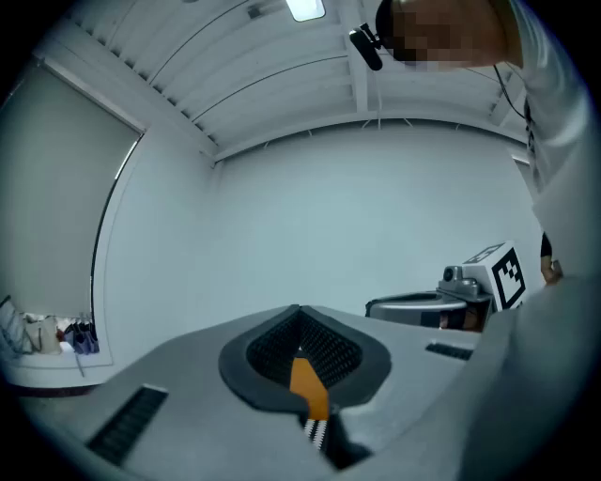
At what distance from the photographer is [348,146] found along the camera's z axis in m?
1.428

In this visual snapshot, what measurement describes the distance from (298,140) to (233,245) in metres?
1.579

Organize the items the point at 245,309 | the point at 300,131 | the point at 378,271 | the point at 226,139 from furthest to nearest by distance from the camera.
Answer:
1. the point at 226,139
2. the point at 300,131
3. the point at 245,309
4. the point at 378,271

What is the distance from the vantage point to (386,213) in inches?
44.54

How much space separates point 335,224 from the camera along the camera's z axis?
48.71 inches

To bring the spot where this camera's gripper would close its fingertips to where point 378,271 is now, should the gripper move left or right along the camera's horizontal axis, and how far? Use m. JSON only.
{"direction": "right", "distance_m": 0.622}

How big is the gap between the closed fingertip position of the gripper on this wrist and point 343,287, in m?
1.082

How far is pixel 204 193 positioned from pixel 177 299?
1471 mm

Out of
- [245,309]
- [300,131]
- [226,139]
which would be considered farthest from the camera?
[226,139]

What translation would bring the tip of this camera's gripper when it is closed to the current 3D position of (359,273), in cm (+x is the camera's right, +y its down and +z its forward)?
(46.7, 22.5, 96.6)

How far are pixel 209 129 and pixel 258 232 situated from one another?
1775mm

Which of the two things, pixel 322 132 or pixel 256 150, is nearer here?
pixel 322 132

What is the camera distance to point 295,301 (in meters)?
1.154

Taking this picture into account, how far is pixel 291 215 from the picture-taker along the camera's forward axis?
1.384 metres

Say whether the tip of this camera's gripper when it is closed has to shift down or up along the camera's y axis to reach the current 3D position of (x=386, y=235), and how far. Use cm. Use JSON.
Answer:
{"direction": "up", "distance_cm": 8.7}

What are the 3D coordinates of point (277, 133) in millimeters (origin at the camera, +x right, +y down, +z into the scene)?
(-293, -1367, 1576)

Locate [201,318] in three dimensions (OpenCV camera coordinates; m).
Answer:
(-1.175, 0.950, 1.358)

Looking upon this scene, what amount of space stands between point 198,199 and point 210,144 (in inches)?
36.91

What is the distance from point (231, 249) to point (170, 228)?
2.636 ft

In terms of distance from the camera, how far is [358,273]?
1.078 metres

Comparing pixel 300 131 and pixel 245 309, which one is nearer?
pixel 245 309

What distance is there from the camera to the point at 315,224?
1288 mm

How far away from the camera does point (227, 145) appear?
1.854 meters

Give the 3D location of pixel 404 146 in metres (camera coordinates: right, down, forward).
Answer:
(1.191, -1.070, 1.233)

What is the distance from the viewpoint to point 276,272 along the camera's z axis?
1268 mm

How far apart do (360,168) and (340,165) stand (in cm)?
21.1

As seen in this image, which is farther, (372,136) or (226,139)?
(226,139)
